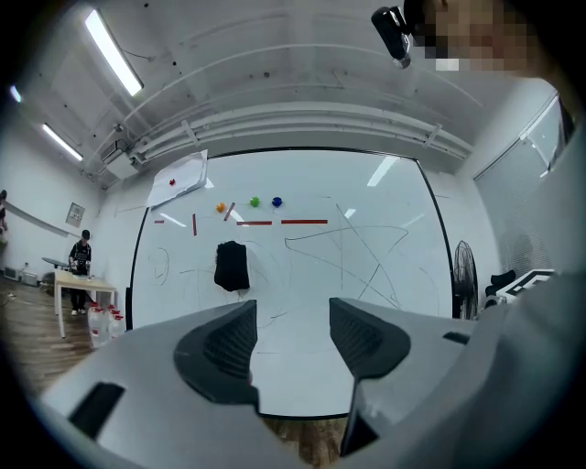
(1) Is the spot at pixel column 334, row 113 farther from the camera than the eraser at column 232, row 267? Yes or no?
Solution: Yes
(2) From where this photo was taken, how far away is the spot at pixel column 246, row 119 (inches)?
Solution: 47.3 inches
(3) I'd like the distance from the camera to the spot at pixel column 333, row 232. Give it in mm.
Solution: 372 millimetres
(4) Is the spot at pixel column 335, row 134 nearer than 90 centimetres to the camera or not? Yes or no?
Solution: No
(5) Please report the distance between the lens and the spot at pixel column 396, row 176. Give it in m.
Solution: 0.431 metres
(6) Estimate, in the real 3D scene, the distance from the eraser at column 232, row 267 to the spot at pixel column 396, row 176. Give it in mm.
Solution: 619 millimetres
